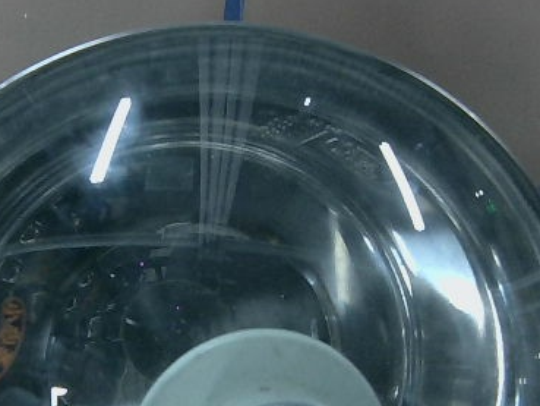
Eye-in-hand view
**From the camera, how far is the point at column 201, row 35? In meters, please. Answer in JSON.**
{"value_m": 0.201}

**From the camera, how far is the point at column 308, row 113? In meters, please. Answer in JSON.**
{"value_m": 0.216}

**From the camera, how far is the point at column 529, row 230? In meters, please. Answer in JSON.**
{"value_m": 0.221}

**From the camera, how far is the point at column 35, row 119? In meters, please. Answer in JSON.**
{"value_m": 0.193}

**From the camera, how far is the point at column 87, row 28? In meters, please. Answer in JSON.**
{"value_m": 0.320}

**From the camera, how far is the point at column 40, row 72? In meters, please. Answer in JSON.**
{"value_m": 0.189}

